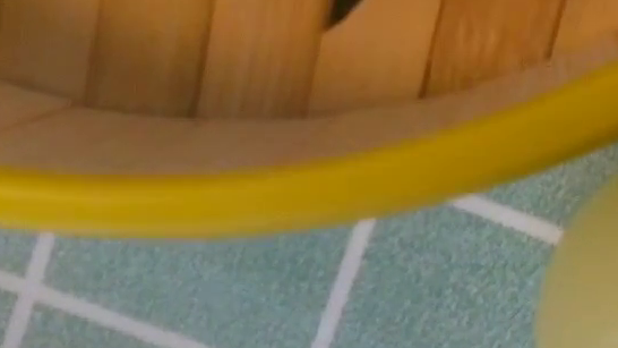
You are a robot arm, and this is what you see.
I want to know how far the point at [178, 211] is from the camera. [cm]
About 10.7 cm.

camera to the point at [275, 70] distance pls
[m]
About 0.139 m.

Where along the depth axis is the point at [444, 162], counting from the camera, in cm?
About 9.6 cm.

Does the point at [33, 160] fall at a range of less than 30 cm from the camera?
Yes.

